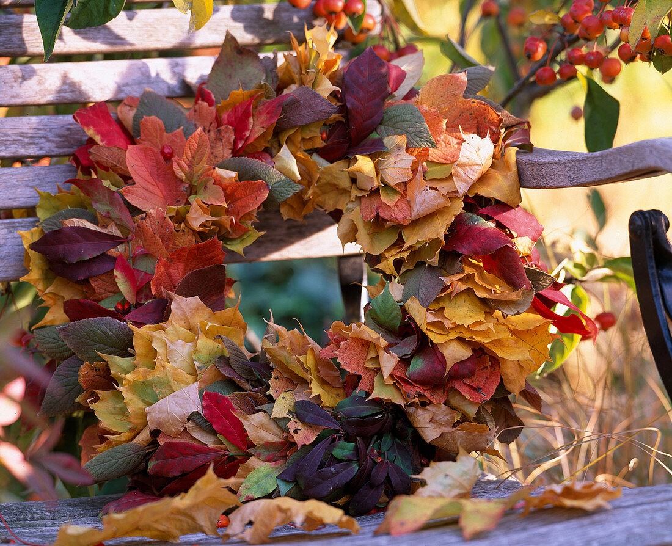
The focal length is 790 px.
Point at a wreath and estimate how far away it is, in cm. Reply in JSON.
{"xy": [295, 389], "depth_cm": 65.2}
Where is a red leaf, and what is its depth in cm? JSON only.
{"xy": [365, 94], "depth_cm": 71.0}
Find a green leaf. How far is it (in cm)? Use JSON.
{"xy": [264, 174], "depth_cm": 71.3}
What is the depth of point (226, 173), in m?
0.706
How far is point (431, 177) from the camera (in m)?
0.682
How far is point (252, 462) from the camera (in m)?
0.621
